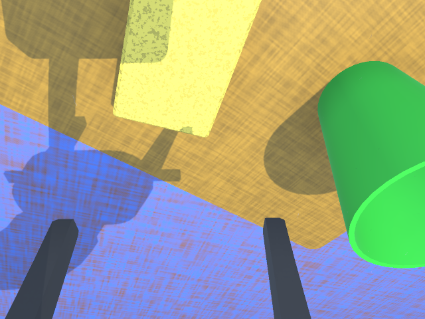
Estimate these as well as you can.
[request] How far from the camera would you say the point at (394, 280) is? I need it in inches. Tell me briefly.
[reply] It's about 17.0 inches away.
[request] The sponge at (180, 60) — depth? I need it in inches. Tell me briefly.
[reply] The sponge at (180, 60) sits about 7.6 inches away.
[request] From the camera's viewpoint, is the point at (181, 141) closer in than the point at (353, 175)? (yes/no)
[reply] No.
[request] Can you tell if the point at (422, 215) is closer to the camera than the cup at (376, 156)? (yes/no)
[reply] No.
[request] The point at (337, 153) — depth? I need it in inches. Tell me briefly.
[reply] 7.9 inches.
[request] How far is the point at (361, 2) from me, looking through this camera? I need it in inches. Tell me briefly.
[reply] About 8.2 inches from the camera.
